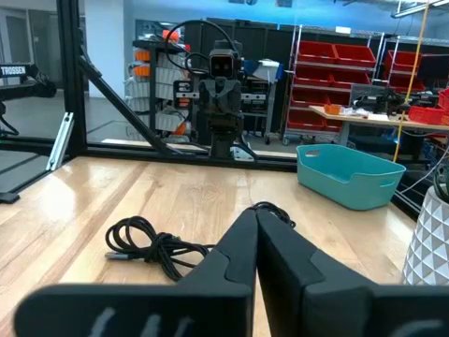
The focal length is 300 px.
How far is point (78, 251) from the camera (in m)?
0.377
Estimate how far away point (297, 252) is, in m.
0.071
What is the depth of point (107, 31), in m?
4.382
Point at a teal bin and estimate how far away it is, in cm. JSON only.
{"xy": [356, 178], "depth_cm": 53.6}
